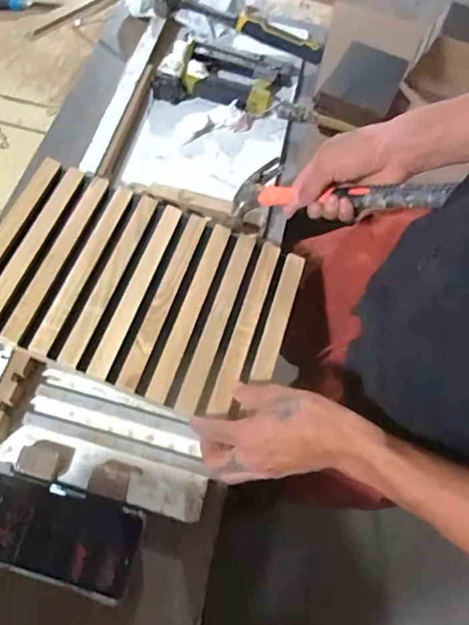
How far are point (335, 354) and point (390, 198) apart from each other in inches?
7.89

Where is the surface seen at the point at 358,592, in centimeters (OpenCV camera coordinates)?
(32.6, 77.5, 135.2)

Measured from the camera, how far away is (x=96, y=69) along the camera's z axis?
2.396 feet

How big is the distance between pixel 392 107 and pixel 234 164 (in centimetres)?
137.0

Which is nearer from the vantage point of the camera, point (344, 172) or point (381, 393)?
point (381, 393)

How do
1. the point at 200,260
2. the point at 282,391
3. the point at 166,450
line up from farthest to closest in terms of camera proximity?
the point at 200,260 > the point at 166,450 > the point at 282,391

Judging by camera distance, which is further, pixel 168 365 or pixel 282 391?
pixel 168 365

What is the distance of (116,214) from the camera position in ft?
1.80

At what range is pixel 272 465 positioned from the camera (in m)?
0.40

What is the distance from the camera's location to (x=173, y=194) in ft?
2.00

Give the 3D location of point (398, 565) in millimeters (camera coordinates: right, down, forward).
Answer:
(446, 714, 1395)

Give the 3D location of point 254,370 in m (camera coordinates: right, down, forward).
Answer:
(0.015, 0.060, 0.504)

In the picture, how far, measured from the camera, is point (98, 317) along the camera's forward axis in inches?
18.78

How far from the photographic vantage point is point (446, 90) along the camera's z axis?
189.1cm

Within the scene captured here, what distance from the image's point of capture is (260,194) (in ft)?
1.88

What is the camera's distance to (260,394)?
0.43 meters

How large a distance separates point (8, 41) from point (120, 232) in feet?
1.59

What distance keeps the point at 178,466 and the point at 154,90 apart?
52.9 cm

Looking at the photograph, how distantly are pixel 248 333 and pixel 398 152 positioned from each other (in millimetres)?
225

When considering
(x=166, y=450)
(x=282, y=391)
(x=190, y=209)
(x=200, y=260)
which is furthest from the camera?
(x=190, y=209)

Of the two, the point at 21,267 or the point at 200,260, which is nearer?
the point at 21,267

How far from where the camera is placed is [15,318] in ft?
1.52

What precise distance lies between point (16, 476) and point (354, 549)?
125.1cm
